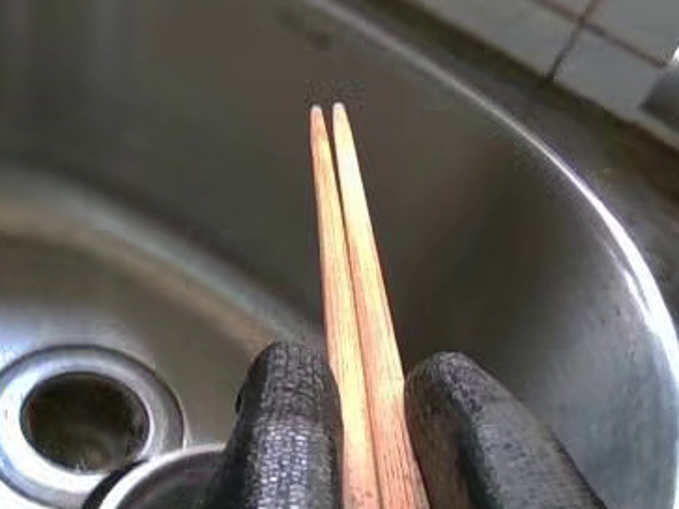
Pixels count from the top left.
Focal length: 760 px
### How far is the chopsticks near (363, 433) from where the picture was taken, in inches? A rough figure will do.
4 inches

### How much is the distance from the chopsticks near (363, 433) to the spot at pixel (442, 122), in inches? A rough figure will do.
12 inches

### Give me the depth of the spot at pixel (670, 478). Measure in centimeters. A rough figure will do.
23 centimeters

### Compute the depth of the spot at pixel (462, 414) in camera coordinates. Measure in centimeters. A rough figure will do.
8 centimeters

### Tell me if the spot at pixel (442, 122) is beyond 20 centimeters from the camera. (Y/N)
Y

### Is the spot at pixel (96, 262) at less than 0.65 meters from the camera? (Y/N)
Y

